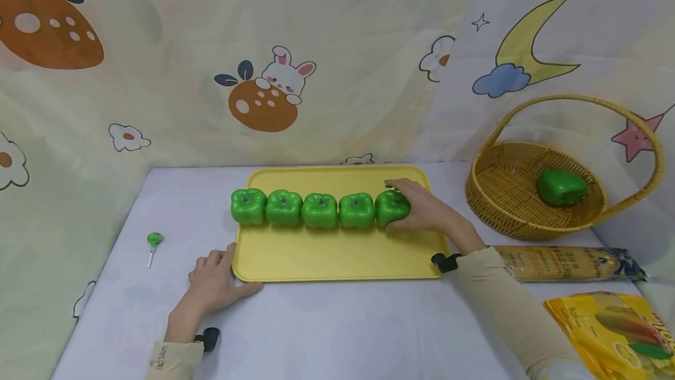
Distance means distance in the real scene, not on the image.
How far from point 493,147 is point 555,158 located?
0.14 m

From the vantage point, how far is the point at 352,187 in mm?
670

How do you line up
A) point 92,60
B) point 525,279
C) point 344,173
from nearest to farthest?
point 92,60 < point 525,279 < point 344,173

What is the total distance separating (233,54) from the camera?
0.47 m

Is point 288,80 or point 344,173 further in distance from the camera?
point 344,173

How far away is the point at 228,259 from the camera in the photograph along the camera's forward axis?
554 mm

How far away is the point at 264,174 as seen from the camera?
72.9 cm

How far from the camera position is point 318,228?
637 millimetres

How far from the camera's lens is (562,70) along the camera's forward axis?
0.56m

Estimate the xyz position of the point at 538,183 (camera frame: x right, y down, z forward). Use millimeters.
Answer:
(472, -19, 722)

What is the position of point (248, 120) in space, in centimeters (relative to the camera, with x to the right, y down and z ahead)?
(-18.1, -15.6, 59.6)

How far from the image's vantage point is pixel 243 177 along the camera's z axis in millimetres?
744

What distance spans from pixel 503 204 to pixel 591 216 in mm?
150

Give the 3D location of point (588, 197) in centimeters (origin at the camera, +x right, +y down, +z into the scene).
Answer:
(52.7, 1.8, 64.9)

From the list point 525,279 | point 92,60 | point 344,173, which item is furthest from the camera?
point 344,173

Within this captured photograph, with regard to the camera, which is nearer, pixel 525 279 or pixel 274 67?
pixel 274 67

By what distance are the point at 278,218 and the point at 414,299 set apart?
305 millimetres

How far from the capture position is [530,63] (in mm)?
547

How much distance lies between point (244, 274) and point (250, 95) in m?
0.38

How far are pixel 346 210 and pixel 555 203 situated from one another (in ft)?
1.50

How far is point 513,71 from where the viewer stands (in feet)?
1.82

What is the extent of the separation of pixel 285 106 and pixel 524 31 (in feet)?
1.39
